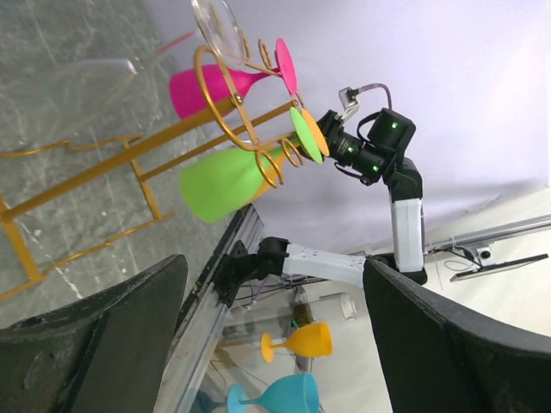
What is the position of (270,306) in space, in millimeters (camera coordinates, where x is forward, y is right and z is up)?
(1169, -13, -340)

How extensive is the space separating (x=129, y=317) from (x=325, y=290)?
3.605 ft

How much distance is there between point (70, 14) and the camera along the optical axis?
585 millimetres

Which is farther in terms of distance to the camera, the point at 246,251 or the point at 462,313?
the point at 246,251

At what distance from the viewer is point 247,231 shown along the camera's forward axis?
992 millimetres

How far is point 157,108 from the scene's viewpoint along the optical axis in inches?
29.64

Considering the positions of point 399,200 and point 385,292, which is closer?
point 385,292

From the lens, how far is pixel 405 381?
0.079 meters

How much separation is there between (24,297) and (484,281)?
1103 mm

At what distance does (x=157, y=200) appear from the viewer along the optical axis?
65.9cm

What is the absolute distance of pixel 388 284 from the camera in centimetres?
10.0

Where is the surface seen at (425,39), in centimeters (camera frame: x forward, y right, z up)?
(80.4, 36.4, 40.9)

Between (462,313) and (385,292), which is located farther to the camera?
(385,292)

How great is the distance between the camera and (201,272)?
730mm

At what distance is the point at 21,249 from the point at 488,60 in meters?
0.997

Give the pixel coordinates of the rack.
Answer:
[215, 129]

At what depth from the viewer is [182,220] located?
718 millimetres

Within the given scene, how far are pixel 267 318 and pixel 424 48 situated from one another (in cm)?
92.6
